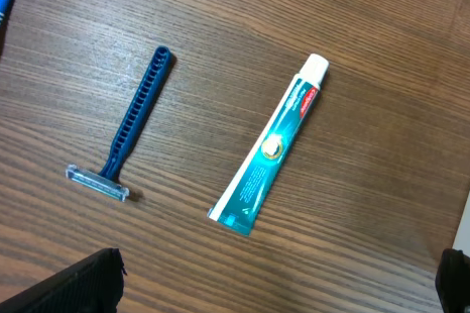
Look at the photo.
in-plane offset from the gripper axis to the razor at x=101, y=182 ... left: 5 in, down: 2 in
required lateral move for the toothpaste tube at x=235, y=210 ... left
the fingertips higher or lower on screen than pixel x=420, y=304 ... higher
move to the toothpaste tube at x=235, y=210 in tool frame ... left: 1 in, down: 3 in, forward: 5 in
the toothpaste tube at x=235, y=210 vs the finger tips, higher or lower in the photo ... higher
